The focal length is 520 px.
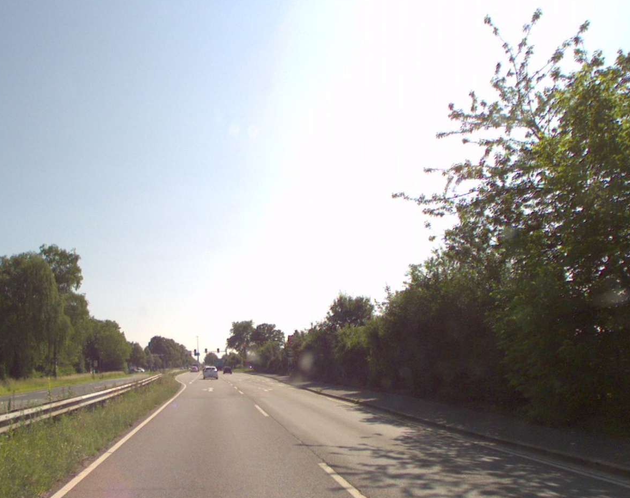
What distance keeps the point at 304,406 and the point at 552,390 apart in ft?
27.6

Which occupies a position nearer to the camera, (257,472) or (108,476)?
(108,476)

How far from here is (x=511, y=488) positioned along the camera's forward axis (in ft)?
22.2

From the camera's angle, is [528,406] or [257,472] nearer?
[257,472]

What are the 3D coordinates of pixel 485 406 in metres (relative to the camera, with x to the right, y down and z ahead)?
(5.03, 4.77, 16.65)

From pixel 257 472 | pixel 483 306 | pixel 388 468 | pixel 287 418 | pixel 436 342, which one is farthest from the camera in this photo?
pixel 436 342

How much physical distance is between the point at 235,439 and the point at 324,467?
3.29 metres

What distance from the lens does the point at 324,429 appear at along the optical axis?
12.5 metres

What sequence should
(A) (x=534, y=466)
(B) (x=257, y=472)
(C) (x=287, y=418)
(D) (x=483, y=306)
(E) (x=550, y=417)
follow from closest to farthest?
(B) (x=257, y=472) → (A) (x=534, y=466) → (E) (x=550, y=417) → (C) (x=287, y=418) → (D) (x=483, y=306)

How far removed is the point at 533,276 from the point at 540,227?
2056mm

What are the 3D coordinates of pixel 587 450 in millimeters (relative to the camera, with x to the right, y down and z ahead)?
(4481, 3416, 9490)

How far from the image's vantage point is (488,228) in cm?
1648

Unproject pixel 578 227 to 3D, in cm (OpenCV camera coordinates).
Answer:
(506, -25, 1218)

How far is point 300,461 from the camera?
7912mm

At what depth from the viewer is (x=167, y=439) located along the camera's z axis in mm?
10123

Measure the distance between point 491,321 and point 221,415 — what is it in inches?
347

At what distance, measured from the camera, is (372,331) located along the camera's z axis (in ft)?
91.1

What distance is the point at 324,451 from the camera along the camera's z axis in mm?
8988

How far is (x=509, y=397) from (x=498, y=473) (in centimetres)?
876

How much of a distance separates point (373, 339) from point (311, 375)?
22.9 m

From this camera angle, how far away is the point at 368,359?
3084cm

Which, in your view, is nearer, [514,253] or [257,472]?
[257,472]

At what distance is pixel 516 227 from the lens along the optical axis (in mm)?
16187
